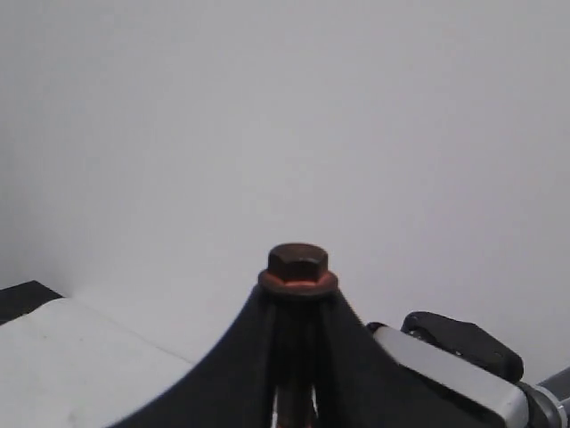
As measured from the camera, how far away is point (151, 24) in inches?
23.54

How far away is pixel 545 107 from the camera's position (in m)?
0.479

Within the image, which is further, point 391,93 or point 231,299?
point 231,299

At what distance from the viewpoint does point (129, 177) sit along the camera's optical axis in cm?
65.4

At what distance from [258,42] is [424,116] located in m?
0.224

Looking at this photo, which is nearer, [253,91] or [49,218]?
[253,91]

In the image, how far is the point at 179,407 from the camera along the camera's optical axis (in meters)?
0.064

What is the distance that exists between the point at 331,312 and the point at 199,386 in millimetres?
37

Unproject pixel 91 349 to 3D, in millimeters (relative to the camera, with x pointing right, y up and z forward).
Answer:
(-299, -237, 681)

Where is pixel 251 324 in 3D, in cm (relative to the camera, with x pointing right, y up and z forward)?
(-0.7, -2.7, 9.3)

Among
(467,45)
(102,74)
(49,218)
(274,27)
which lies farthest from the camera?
(49,218)

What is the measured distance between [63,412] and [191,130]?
0.390m

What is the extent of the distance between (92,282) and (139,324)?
10.2 centimetres

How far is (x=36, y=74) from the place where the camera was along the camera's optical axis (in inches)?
25.94

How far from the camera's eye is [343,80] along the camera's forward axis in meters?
0.532

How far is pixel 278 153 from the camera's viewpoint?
0.573 meters

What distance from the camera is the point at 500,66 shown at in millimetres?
482
